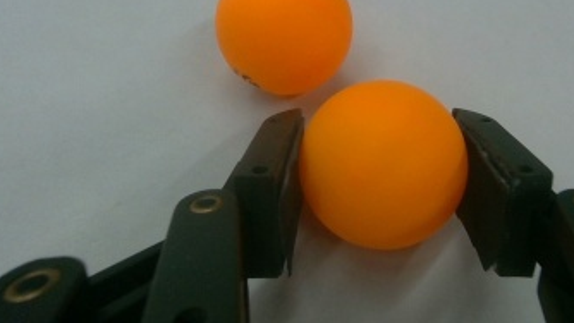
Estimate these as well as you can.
the depth at the smooth orange ball near x=384, y=150? No need to be exact. Reply in plain English. It's 74 millimetres away.
width check, the smooth orange ball near x=384, y=150 vs 23 millimetres: is it wider Yes.
